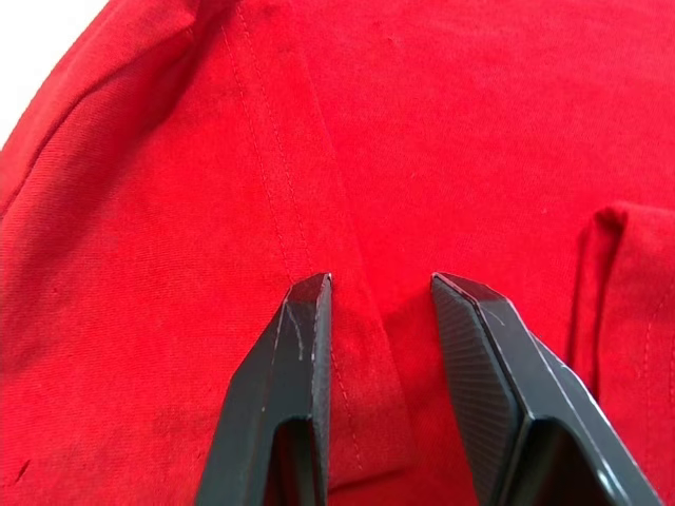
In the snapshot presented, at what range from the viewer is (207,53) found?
12.1cm

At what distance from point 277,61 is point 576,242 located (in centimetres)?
10.2

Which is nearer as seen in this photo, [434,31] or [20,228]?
[20,228]

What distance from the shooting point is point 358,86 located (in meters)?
0.130

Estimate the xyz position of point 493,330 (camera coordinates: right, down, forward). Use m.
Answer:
(0.026, 0.013, 0.070)

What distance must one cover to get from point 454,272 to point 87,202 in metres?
0.096

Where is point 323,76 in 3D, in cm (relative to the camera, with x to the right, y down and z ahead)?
(-0.5, -5.6, 13.1)

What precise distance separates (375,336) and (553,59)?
0.375ft

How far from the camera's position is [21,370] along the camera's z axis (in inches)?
3.61

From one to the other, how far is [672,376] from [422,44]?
114 millimetres

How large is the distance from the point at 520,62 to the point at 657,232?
0.227 ft

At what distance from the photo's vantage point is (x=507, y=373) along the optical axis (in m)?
0.063

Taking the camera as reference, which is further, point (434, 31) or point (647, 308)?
point (434, 31)

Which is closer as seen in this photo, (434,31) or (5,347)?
(5,347)

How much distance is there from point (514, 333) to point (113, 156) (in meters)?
0.106

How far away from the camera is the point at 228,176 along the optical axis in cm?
11.5

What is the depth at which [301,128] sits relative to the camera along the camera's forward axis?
0.404 feet

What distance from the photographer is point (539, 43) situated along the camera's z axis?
0.457ft

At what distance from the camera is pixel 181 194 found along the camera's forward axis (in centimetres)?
11.2

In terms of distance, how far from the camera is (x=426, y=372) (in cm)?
9.6

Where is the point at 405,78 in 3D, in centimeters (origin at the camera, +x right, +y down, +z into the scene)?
(2.2, -5.5, 13.0)
